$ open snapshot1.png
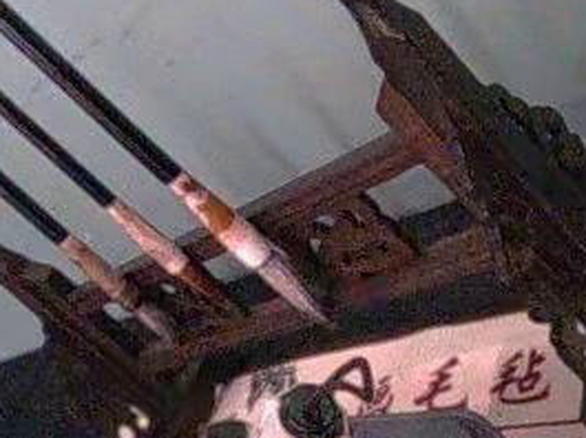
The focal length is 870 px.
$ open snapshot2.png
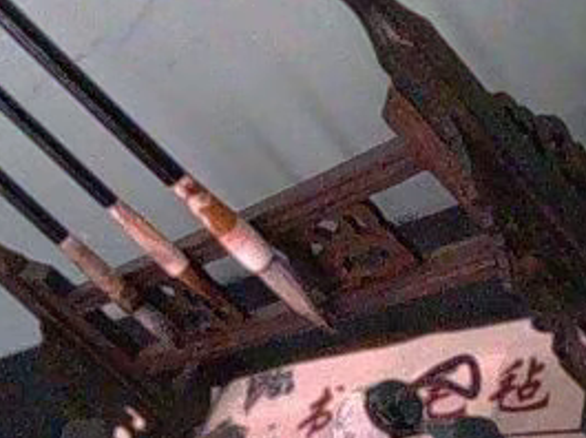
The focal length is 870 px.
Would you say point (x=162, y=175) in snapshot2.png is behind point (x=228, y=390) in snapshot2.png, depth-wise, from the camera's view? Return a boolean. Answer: False
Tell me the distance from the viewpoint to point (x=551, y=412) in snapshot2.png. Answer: 300 mm.
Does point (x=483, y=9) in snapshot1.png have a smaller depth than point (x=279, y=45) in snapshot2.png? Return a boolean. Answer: True
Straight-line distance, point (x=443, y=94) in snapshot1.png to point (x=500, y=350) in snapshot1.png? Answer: 130 mm.
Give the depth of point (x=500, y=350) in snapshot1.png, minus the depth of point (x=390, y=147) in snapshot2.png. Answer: 65 mm.
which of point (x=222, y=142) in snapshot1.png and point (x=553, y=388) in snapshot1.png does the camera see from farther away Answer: Point (x=222, y=142) in snapshot1.png.
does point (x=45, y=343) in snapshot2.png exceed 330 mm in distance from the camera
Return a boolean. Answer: True
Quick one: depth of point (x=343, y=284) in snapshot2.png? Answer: 331 mm.
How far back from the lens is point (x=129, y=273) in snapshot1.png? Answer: 373 mm.
